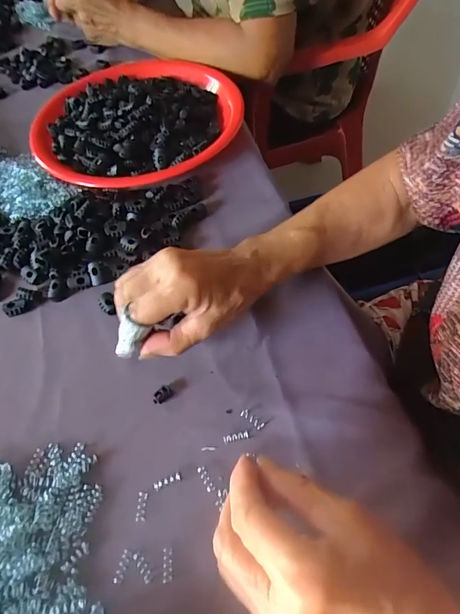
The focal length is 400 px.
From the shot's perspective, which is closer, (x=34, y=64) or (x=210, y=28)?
(x=210, y=28)

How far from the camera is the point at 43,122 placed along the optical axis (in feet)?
1.609

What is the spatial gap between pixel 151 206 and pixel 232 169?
4.11 inches

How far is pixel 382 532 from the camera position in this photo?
7.54 inches

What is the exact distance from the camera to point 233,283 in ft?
0.946

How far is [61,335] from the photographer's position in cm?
35.1

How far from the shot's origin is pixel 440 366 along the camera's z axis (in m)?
0.292

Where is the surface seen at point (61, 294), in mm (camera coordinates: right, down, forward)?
(-159, -11, 372)

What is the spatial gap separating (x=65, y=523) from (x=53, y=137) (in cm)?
42.0

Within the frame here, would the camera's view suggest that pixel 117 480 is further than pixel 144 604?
Yes

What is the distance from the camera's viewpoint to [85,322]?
354 millimetres

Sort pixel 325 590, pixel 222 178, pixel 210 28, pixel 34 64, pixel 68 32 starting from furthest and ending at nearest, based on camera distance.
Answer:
pixel 68 32 > pixel 34 64 > pixel 210 28 > pixel 222 178 > pixel 325 590

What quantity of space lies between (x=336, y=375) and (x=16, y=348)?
10.79 inches

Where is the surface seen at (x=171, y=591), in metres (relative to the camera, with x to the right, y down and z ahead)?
(-0.036, 0.175, 0.244)

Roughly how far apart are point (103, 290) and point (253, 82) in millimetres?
380

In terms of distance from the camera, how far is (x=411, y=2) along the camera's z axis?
55.2 cm

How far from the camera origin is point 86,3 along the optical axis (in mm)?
563

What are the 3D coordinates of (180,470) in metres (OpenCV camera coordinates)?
(-0.035, 0.116, 0.281)

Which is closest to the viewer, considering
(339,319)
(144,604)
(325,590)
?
(325,590)

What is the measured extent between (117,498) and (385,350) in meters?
0.291

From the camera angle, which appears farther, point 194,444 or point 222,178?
point 222,178

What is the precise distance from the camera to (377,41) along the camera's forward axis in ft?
1.880

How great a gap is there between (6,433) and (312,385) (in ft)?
0.784
